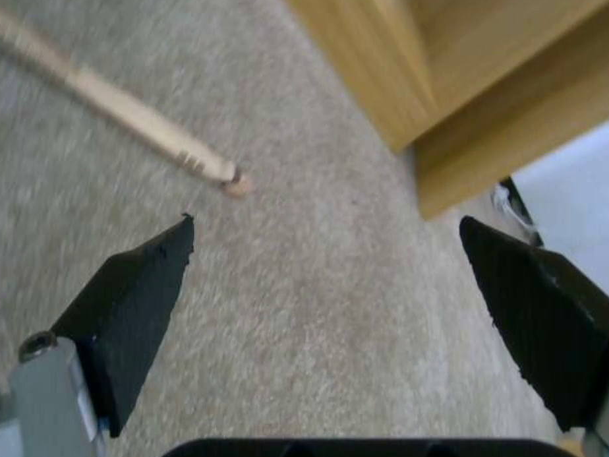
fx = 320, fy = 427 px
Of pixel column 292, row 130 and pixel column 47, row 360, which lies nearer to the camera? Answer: pixel column 47, row 360
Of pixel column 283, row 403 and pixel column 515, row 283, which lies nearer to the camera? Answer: pixel column 515, row 283
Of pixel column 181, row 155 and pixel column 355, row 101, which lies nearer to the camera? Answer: pixel column 181, row 155
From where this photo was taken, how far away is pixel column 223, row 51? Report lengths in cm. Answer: 31.4cm
